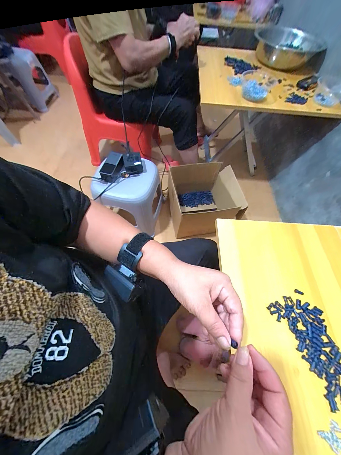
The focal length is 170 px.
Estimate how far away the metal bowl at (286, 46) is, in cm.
85.1
